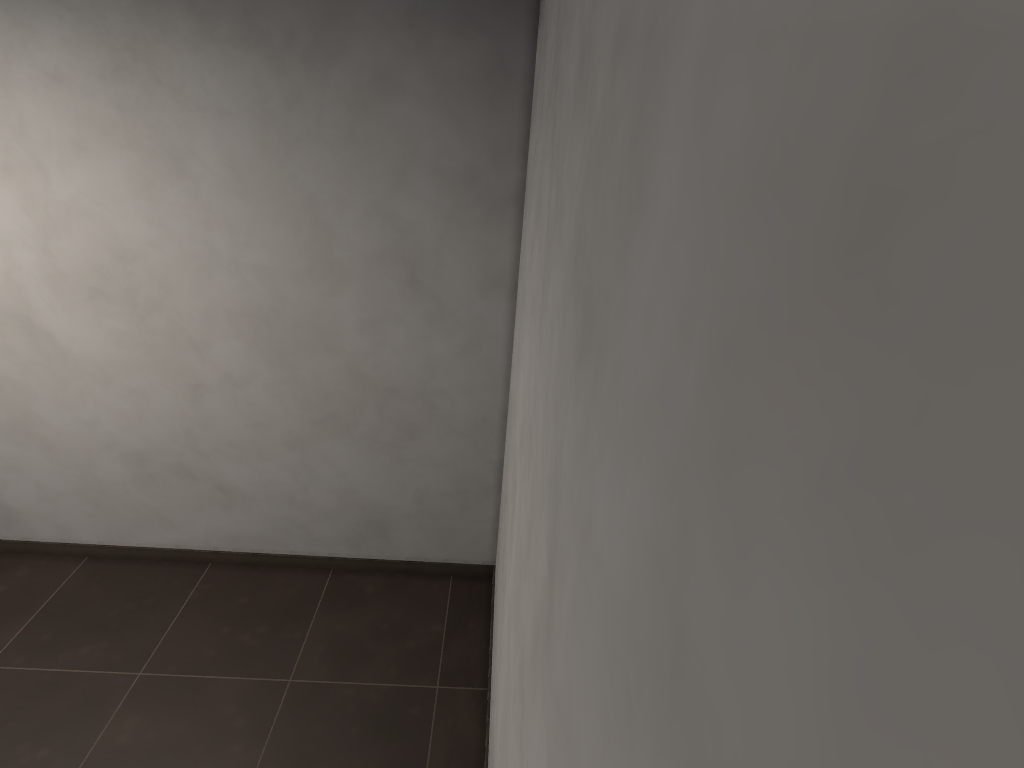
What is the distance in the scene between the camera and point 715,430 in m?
0.14

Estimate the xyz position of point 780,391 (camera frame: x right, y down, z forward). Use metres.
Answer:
(0.057, 0.002, 0.110)

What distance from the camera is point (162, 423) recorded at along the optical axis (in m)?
2.21

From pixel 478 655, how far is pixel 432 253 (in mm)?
1709

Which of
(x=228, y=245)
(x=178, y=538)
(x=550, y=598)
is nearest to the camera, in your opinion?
(x=550, y=598)

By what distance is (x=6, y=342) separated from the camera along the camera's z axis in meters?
2.02

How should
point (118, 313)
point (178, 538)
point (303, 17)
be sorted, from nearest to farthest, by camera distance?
point (303, 17)
point (118, 313)
point (178, 538)

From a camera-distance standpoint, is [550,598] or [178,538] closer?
[550,598]

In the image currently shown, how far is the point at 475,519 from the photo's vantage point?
2.47 meters

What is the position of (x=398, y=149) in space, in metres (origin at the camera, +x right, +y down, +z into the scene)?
(-0.366, -0.757, 1.684)

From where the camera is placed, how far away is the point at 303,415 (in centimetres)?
218.4

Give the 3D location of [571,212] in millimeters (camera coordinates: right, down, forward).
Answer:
(55, -158, 481)

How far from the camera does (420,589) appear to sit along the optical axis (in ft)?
8.38

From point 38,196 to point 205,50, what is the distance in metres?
0.80

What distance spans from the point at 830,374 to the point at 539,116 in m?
1.21

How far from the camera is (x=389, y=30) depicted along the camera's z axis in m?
1.53

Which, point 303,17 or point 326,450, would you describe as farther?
point 326,450

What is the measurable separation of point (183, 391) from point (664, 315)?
2390 mm

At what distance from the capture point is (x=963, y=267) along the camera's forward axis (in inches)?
2.69

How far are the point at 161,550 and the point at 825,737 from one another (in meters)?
3.13

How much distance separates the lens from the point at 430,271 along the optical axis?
188.1 centimetres

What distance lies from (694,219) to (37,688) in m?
2.94

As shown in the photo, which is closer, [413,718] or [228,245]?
[228,245]
